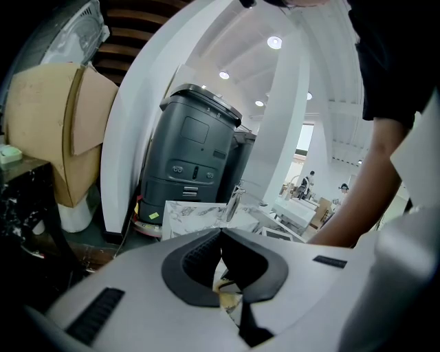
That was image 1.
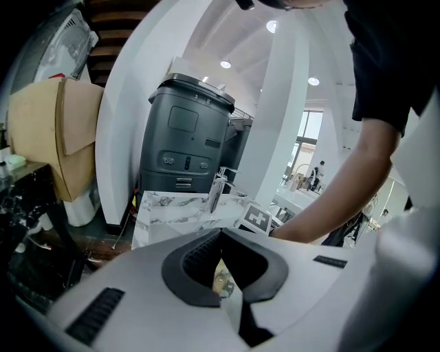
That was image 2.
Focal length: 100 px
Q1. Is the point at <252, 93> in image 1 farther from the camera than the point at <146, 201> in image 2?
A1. yes

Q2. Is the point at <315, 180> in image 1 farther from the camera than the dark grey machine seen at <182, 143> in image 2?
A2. yes

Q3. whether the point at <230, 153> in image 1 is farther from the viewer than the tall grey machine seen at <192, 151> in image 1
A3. yes

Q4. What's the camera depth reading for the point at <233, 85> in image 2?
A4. 415.4 cm

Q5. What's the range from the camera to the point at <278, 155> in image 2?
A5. 52.6 cm

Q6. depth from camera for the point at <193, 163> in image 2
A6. 64.6 cm

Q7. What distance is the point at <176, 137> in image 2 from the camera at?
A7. 54.2 cm

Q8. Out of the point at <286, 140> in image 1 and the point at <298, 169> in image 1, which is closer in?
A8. the point at <286, 140> in image 1

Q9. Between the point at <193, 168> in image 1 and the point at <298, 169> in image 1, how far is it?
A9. 575.4 cm

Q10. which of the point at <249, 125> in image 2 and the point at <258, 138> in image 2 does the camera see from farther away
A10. the point at <249, 125> in image 2

